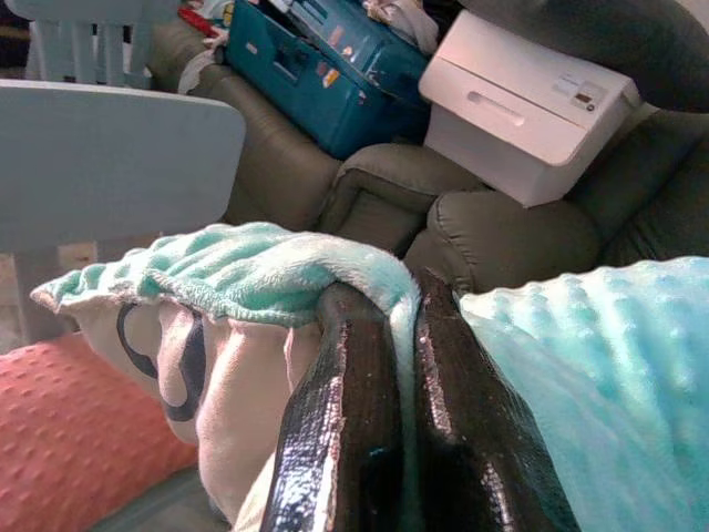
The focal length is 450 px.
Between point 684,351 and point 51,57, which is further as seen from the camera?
point 51,57

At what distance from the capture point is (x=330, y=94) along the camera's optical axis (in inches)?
41.73

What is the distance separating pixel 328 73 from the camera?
1058mm

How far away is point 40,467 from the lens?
474 mm

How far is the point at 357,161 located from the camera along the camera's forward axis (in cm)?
98.0

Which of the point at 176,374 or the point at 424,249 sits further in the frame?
the point at 424,249

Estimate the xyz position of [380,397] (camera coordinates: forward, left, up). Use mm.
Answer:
(64, -3, -19)

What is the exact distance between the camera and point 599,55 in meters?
0.85

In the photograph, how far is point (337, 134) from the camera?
106.2 centimetres

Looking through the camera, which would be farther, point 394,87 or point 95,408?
point 394,87

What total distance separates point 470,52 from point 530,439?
3.424 feet

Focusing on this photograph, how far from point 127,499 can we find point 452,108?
90.4 centimetres

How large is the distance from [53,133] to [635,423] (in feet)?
1.93

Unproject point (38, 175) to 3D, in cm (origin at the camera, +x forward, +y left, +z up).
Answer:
(50.6, 36.1, 10.3)

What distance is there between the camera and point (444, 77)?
3.235 ft

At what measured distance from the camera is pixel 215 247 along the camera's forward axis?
15.2 cm

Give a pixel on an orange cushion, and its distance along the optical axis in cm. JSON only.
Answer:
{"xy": [78, 433], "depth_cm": 50.3}

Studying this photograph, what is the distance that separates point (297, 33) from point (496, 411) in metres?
1.24
